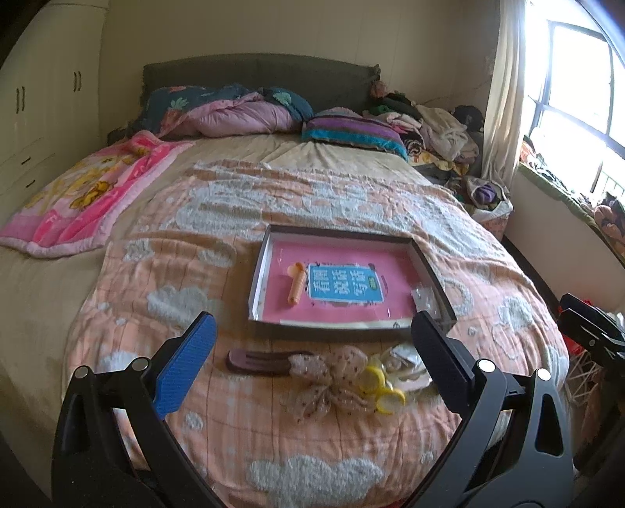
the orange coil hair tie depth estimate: not found
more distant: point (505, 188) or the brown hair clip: point (505, 188)
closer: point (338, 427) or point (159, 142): point (338, 427)
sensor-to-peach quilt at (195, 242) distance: 16.5 in
